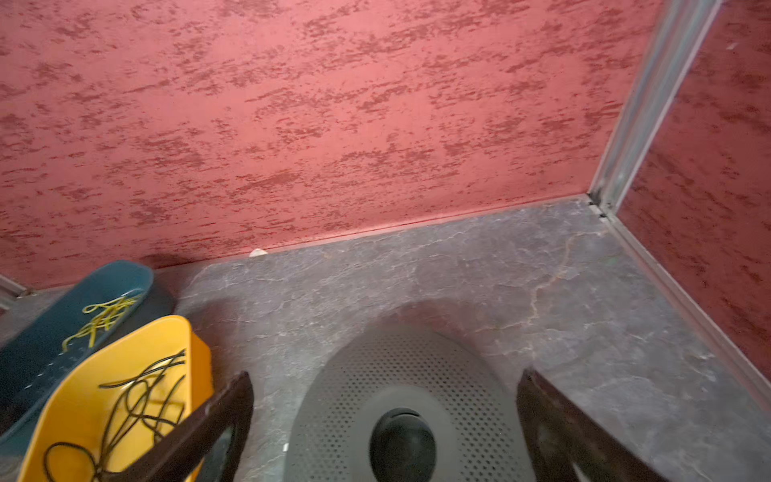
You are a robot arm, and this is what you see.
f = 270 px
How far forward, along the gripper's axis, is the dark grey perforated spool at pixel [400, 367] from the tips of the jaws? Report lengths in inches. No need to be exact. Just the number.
5
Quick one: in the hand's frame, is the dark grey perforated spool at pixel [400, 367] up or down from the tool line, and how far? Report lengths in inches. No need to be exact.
down 5
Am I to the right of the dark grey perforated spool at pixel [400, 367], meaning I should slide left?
No
